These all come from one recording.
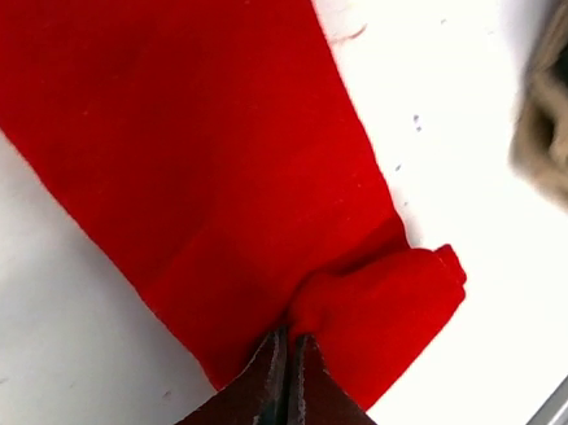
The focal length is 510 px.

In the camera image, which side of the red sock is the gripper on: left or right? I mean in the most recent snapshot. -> right
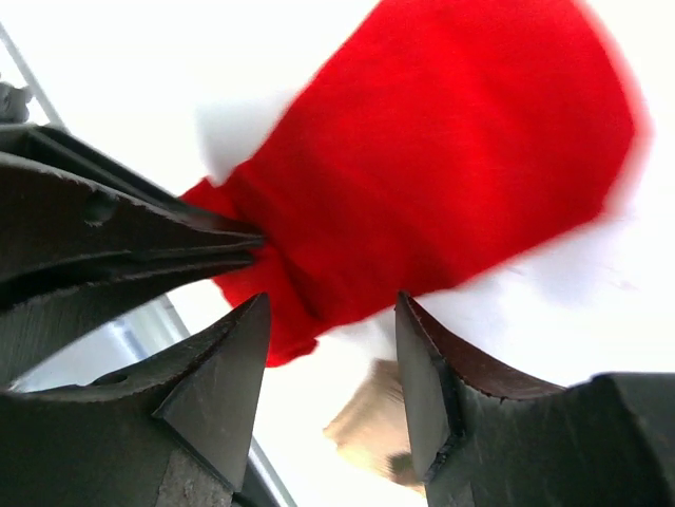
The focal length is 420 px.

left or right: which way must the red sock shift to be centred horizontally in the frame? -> left
